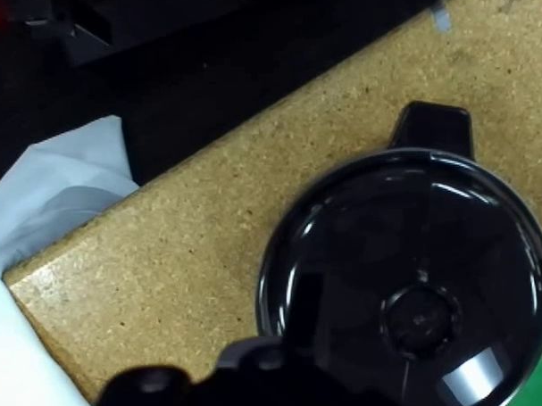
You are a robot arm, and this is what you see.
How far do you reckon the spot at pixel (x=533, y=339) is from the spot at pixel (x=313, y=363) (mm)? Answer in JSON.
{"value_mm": 155}
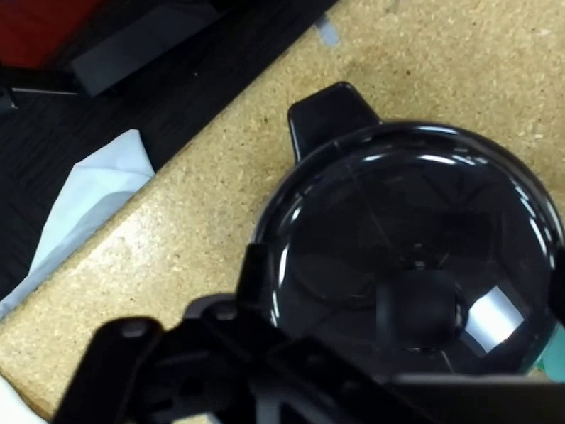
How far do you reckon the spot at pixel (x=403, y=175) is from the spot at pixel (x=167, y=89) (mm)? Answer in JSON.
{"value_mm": 911}
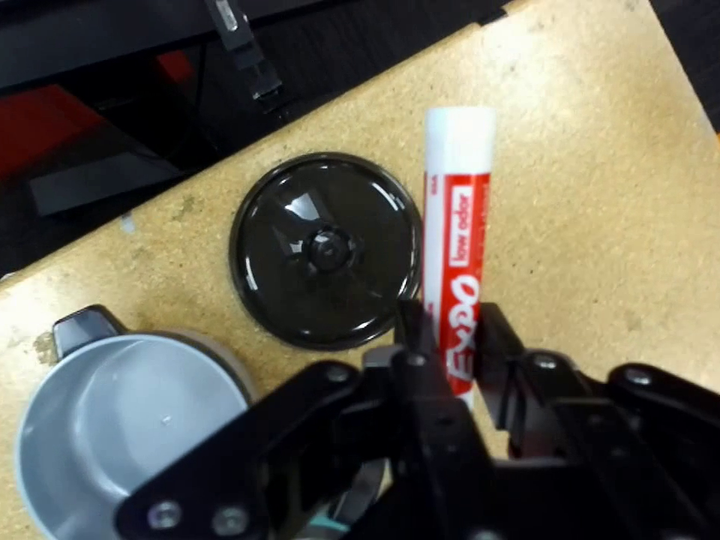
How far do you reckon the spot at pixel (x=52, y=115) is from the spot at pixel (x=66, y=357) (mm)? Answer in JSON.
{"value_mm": 955}
